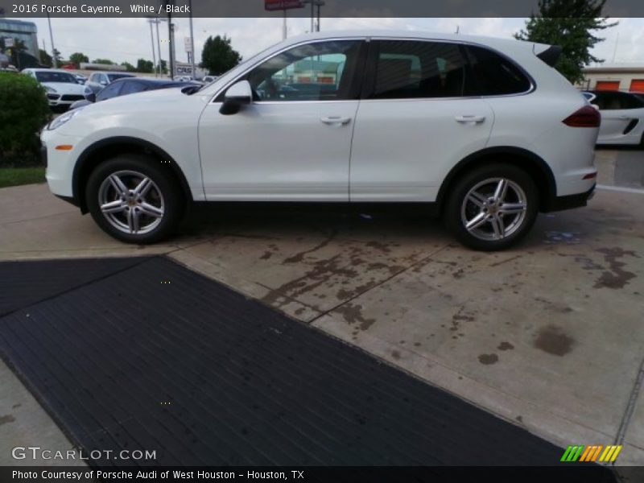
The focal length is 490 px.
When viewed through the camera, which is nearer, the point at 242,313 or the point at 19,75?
the point at 242,313

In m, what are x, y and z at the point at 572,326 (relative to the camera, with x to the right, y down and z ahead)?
(1.58, 0.54, 3.06)

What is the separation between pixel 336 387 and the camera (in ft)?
8.23

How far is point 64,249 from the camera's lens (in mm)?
4305

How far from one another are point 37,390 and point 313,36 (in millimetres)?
3206

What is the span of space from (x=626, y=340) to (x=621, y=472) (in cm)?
112

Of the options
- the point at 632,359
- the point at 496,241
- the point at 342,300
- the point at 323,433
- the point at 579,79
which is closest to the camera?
the point at 323,433

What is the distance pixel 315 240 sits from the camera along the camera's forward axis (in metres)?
4.54

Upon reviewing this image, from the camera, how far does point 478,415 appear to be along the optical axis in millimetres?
2318

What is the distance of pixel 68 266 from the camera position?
394 centimetres

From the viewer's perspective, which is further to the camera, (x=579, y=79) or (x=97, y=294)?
(x=579, y=79)

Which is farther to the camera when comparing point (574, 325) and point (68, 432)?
point (574, 325)

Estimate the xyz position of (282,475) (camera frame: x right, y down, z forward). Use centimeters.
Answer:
(-16, 97, 202)

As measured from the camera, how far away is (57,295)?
347 cm

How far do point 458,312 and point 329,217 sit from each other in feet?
7.45

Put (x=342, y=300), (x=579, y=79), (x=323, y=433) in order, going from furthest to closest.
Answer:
1. (x=579, y=79)
2. (x=342, y=300)
3. (x=323, y=433)

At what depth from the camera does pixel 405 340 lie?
9.62 ft

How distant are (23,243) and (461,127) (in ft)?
13.1

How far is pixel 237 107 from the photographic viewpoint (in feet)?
12.6

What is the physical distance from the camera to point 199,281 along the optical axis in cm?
368

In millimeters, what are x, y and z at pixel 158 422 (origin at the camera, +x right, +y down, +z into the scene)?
(-769, 849, 2279)

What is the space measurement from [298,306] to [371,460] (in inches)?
54.7

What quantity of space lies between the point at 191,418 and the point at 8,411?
0.91 m
